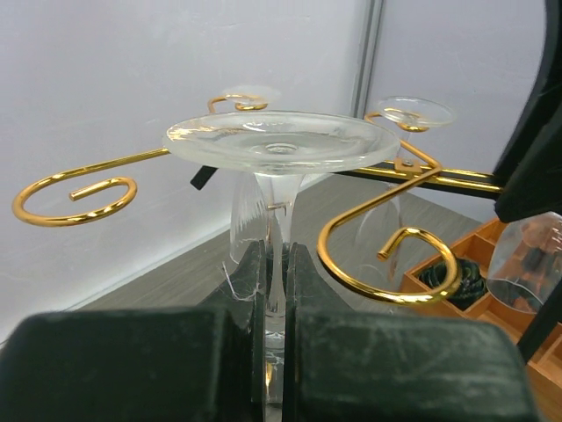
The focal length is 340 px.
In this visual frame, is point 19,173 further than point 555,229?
Yes

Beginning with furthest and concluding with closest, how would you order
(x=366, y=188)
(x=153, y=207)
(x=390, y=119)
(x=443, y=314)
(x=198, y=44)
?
(x=366, y=188) → (x=153, y=207) → (x=198, y=44) → (x=443, y=314) → (x=390, y=119)

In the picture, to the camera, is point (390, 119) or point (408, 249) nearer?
point (390, 119)

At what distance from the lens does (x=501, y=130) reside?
25.00 inches

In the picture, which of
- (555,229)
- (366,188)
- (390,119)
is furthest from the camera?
(366,188)

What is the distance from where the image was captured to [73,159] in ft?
1.348

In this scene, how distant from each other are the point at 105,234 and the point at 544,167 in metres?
0.493

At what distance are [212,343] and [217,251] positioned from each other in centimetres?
55.0

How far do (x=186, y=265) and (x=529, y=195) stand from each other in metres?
0.465

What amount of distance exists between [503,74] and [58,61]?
26.73 inches

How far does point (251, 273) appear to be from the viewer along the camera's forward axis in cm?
10.5

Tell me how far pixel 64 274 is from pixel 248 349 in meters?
0.504

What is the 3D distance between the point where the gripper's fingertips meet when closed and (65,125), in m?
0.363

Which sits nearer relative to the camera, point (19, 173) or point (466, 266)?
point (19, 173)

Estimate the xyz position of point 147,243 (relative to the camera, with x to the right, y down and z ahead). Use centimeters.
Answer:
(-20.9, 4.9, 54.0)

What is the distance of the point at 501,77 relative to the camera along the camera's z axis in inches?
23.77

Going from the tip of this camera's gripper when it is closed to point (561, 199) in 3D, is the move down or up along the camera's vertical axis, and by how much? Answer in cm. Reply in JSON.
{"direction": "up", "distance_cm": 2.4}

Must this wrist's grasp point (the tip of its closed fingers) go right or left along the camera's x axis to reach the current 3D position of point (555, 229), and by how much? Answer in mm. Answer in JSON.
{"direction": "right", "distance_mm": 180}

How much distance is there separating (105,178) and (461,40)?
648 mm

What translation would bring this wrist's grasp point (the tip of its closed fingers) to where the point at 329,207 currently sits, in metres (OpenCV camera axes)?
(0.101, -0.028, 0.550)

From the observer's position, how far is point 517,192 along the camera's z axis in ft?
0.618

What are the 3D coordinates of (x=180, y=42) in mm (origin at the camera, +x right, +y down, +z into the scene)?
(-133, -224, 451)

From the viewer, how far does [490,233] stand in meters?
0.600

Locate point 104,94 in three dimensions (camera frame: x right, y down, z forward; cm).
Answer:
(-21.1, -14.1, 40.9)

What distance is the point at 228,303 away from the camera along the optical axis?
8.3cm

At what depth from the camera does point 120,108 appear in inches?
16.87

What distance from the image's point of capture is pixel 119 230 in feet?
1.623
